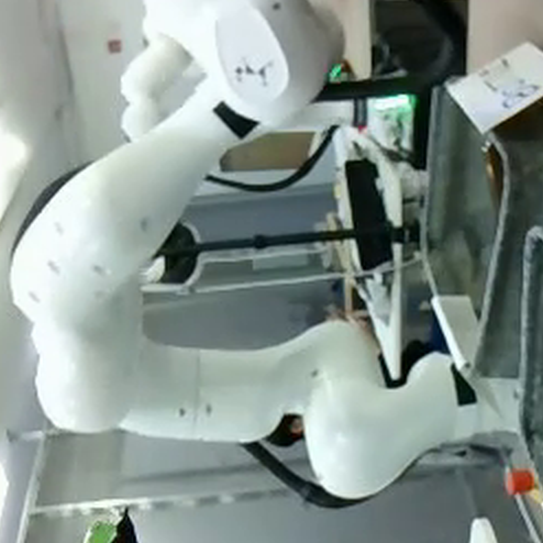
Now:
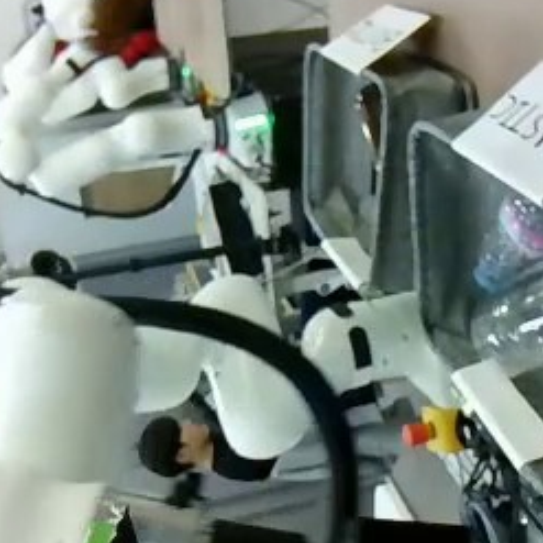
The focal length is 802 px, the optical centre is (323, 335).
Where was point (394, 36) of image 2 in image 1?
[530, 91]
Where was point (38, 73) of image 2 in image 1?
[173, 36]
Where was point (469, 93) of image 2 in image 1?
out of view
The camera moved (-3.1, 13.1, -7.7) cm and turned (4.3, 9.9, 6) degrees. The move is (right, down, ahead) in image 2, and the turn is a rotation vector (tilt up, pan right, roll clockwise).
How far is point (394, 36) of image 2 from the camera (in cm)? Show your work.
In image 1: (530, 91)
Lens distortion: too large to triangulate
Estimated depth ≈ 78.0 cm
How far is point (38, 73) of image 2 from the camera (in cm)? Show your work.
In image 1: (173, 36)
Lens distortion: too large to triangulate
Estimated depth ≈ 211.9 cm
